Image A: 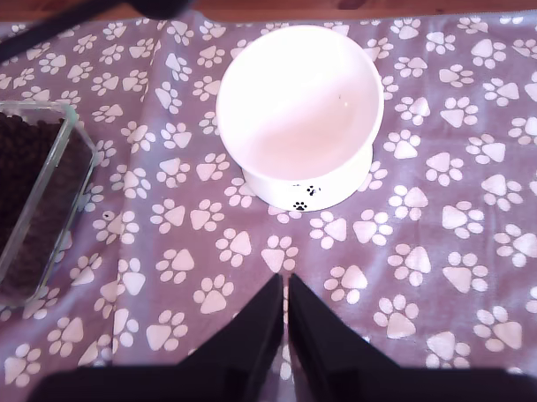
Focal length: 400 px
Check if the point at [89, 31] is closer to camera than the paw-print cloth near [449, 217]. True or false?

false

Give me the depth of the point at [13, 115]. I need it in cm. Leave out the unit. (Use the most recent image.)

38.7

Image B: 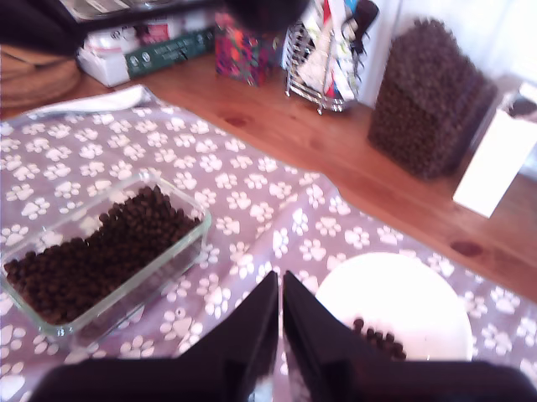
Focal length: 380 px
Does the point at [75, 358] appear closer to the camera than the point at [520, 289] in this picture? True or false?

true

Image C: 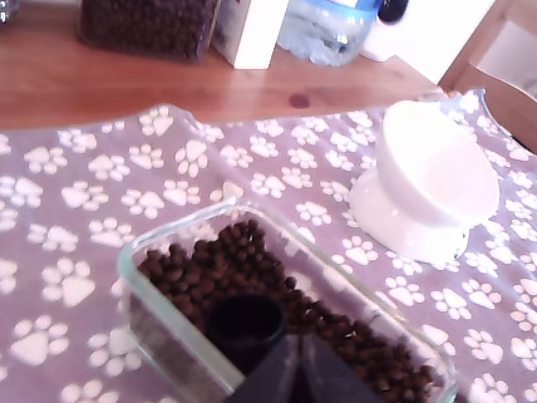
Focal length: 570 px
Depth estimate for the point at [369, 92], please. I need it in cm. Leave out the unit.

77.4

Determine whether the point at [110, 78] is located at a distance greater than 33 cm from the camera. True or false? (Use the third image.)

true

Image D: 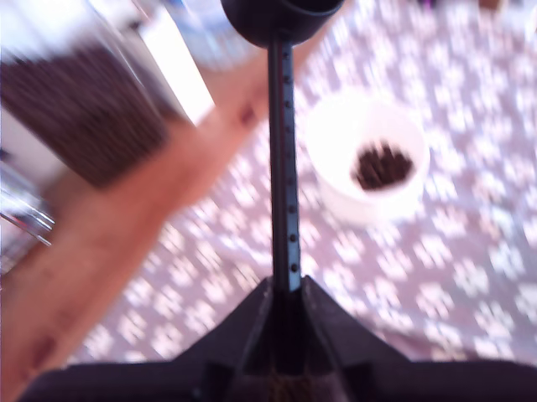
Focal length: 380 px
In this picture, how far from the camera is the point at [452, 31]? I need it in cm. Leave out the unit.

50.5

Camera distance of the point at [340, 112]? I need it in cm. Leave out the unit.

41.8

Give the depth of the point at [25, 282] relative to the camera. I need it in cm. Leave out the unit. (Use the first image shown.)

32.9

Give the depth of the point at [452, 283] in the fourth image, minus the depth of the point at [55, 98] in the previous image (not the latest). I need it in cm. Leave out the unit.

-16.5

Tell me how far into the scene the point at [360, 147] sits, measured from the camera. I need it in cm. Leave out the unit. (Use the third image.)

63.3

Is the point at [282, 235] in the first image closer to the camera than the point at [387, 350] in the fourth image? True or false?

false

